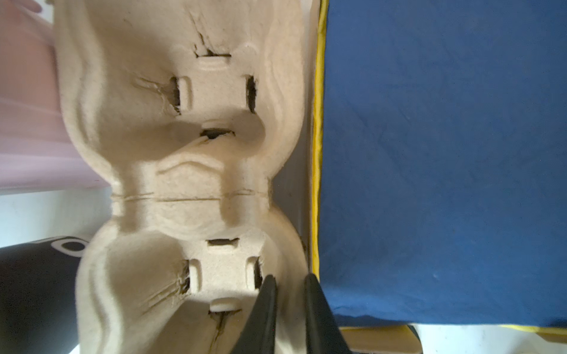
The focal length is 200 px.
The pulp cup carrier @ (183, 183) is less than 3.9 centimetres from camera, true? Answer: No
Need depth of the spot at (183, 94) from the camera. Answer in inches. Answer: About 4.8 inches
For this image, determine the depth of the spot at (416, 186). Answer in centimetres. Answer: About 11.0 centimetres
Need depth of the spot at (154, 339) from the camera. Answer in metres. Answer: About 0.107 metres
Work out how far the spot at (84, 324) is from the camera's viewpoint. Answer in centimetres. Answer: About 8.7 centimetres
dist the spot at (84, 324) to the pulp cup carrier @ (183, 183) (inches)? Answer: About 2.6 inches
